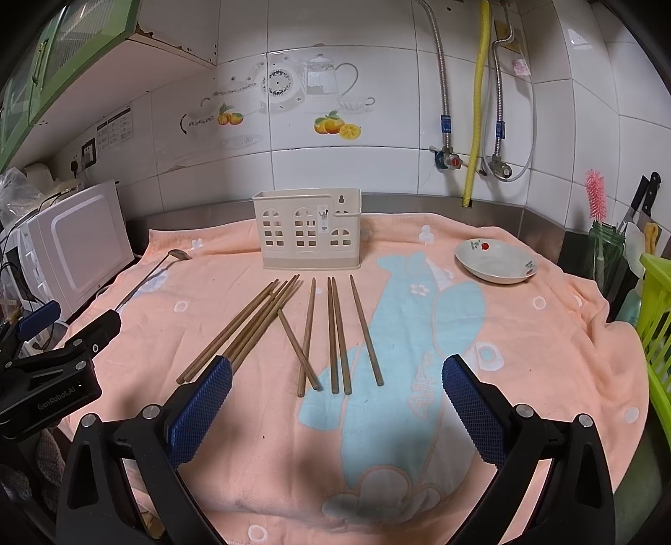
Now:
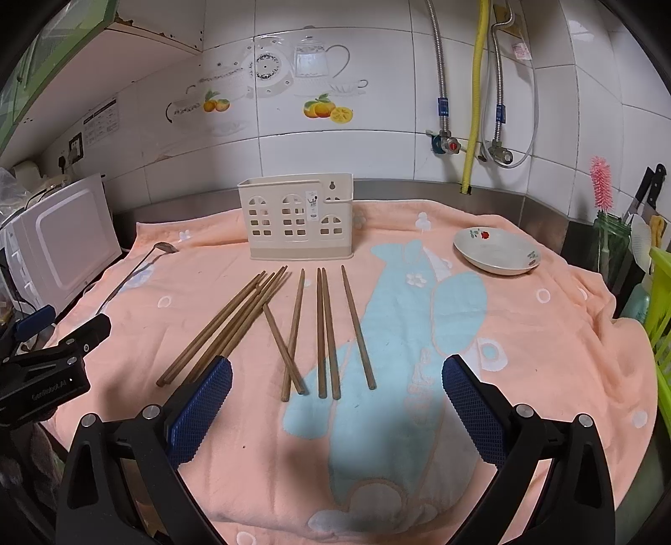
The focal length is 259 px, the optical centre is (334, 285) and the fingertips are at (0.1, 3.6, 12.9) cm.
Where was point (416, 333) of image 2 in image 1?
[419, 339]
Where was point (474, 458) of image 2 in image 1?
[473, 448]
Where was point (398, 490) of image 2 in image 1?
[404, 475]
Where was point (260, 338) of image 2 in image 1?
[276, 341]
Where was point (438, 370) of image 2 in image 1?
[438, 371]
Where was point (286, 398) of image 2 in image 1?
[302, 394]
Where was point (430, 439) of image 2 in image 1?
[432, 430]
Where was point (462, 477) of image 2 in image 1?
[462, 465]
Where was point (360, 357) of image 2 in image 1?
[369, 358]
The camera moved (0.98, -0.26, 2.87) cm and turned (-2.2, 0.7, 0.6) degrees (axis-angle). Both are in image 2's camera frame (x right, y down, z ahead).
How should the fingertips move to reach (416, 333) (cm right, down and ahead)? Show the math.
Same point in image 1: (419, 339)
Lens distortion: small
With the camera's turn undone = (419, 339) rotated by (2.2, -0.7, -0.6) degrees = (415, 328)
Disparity in y = 328 − 333 = -5 px, too small to triangulate
Estimated depth ≈ 29.5 cm
Right of the camera ≈ 9.8 cm
Down from the camera ≈ 5.8 cm
Offset = (right, down, depth) − fingertips = (9.8, 5.8, 29.5) − (0.1, 3.6, 12.9) = (9.7, 2.2, 16.6) cm
Would closing now pinch that exact spot? no
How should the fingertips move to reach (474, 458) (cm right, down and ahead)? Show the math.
Same point in image 1: (473, 448)
Lens distortion: too large to triangulate
Estimated depth ≈ 15.9 cm
Right of the camera ≈ 12.0 cm
Down from the camera ≈ 14.7 cm
Offset = (right, down, depth) − fingertips = (12.0, 14.7, 15.9) − (0.1, 3.6, 12.9) = (11.9, 11.1, 3.0) cm
Would closing now pinch that exact spot? no
